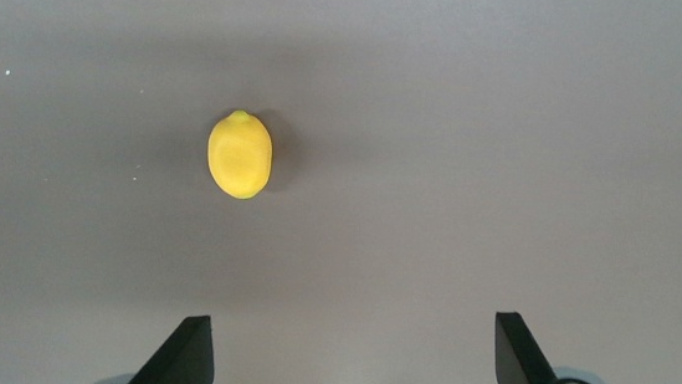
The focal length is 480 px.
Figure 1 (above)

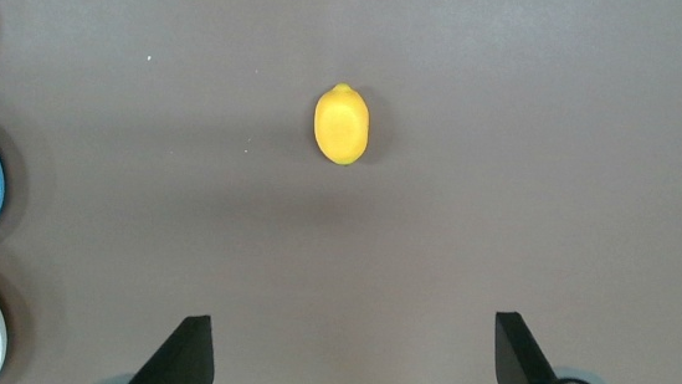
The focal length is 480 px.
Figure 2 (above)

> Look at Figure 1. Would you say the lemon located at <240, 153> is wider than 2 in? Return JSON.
{"answer": true}
